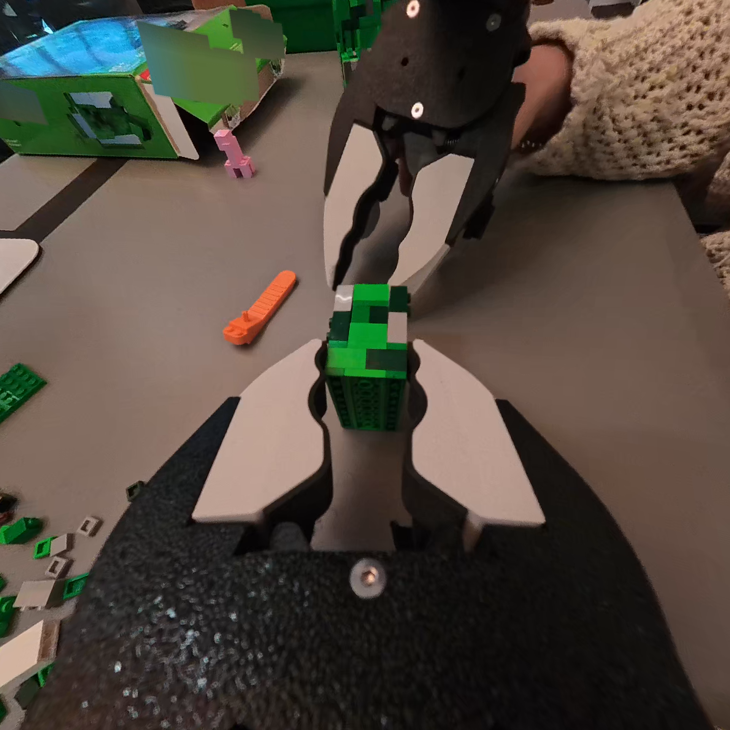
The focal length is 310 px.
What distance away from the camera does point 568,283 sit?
213mm

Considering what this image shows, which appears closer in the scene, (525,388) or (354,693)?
(354,693)

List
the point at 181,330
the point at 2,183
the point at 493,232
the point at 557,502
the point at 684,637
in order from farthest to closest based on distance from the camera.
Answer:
the point at 2,183
the point at 493,232
the point at 181,330
the point at 684,637
the point at 557,502

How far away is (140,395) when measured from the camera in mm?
201

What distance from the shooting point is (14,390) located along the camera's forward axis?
0.208 metres

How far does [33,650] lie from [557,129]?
1.426 ft

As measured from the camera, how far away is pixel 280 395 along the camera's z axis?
0.309ft

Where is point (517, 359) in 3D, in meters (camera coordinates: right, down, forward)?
(0.093, -0.004, 0.187)

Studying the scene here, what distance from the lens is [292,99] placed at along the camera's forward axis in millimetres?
418

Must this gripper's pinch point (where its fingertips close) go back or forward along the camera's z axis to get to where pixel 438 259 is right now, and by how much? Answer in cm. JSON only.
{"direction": "forward", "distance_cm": 2.8}

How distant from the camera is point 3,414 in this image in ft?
0.653

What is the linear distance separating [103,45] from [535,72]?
470mm

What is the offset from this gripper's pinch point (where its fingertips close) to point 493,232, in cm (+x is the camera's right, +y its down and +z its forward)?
(10.2, -9.8, 10.2)

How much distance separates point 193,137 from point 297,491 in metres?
0.443

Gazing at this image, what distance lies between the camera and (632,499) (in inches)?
5.67

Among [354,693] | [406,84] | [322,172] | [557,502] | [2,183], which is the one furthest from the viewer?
[2,183]

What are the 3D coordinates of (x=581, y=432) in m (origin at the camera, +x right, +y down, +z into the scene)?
(0.115, 0.035, 0.162)

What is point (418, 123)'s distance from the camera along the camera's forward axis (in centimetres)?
15.9

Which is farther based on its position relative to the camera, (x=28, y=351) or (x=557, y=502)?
(x=28, y=351)

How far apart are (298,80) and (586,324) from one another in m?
0.523

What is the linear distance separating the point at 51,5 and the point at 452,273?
157.10 inches

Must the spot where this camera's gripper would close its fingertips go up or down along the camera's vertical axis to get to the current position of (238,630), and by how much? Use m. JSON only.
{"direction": "down", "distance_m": 0.047}

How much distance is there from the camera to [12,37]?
2.117 meters

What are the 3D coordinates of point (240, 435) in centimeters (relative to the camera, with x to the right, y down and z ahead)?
(-3.3, 1.8, 8.0)

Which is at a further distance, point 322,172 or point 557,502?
point 322,172

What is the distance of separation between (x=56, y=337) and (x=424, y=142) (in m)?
0.297

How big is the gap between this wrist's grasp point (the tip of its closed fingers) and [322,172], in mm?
260
